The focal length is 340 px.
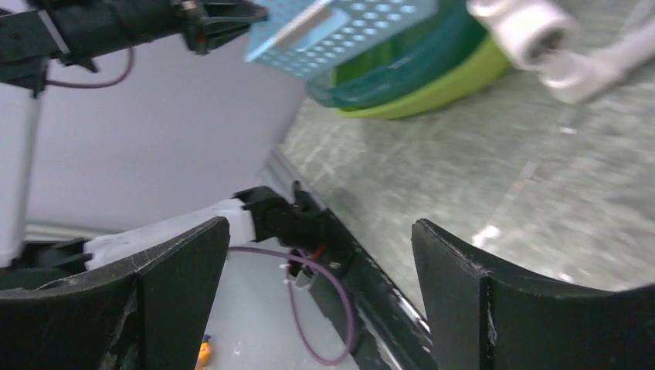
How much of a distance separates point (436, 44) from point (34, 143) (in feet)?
1.34

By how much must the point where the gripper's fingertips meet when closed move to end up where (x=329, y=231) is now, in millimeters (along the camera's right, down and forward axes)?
(-1, 61, 407)

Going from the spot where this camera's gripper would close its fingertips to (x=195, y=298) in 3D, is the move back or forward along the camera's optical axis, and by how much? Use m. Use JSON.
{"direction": "back", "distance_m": 0.036}

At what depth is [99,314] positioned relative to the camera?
0.07 m

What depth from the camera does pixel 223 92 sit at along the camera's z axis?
685 millimetres

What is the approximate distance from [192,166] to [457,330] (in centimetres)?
72.3

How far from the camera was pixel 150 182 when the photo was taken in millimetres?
699

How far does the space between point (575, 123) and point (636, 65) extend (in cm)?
6.4

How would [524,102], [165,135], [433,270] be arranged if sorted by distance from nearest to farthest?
[433,270] < [524,102] < [165,135]

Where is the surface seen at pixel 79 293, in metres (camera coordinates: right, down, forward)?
(-0.050, 0.022, 0.065)

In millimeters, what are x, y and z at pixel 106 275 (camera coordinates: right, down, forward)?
(-56, 23, 82)

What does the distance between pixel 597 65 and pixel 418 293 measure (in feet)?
0.97

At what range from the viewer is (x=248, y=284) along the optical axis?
73.3 centimetres

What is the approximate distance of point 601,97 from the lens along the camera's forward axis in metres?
0.32

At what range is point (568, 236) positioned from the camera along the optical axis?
30.7 cm

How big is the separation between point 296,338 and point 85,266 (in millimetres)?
336

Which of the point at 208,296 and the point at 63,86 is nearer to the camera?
the point at 208,296

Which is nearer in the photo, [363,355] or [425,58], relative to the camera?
[425,58]

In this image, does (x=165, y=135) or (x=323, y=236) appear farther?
(x=165, y=135)

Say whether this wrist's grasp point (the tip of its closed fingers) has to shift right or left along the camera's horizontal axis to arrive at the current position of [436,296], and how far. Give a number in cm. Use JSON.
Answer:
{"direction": "right", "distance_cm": 4.1}

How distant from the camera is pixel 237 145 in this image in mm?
754

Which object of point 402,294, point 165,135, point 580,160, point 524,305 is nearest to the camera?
point 524,305

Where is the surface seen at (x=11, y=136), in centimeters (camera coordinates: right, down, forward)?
(-30.5, -4.5, 31.4)

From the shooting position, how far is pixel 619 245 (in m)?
0.28

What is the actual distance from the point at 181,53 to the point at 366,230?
468 mm

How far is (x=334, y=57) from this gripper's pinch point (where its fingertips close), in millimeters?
258

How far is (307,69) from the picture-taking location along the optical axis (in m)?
0.39
